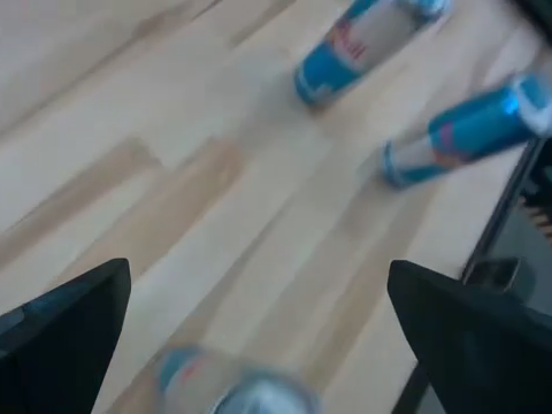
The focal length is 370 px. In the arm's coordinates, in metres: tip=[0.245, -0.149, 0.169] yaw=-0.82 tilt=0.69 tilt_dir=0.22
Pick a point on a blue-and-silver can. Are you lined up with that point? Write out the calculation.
Blue-and-silver can: at (515, 113)
Where the gripper would land, going straight down: (145, 289)
Gap right in the image ~ 0.222 m
Gap up in the image ~ 0.117 m
Image right, in the arm's axes = (cos(yaw), sin(yaw)) = (cos(-0.82), sin(-0.82)) = (0.682, -0.731)
Image up, in the arm's axes = (-sin(yaw), cos(yaw)) = (0.731, 0.682)
Move = gap right * image right + gap up * image up = 0.222 * (0.682, -0.731) + 0.117 * (0.731, 0.682) = (0.237, -0.082) m
Goal = tip + move = (0.245, -0.149) + (0.237, -0.082) = (0.482, -0.231) m
Distance to move = sqrt(0.237**2 + (-0.082)**2) = 0.251 m
Lined up (within 0.02 m)? 0.251 >= 0.02, so no
